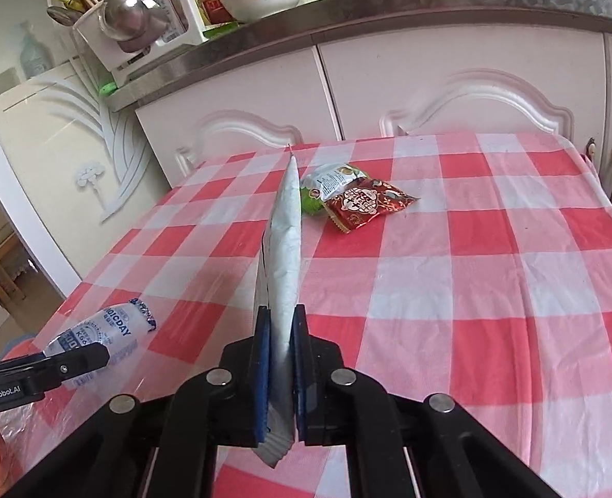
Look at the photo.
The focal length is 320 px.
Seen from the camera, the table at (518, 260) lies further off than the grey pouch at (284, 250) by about 2.9 inches.
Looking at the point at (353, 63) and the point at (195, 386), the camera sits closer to the point at (195, 386).
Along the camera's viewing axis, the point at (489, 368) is 5.7 inches out.
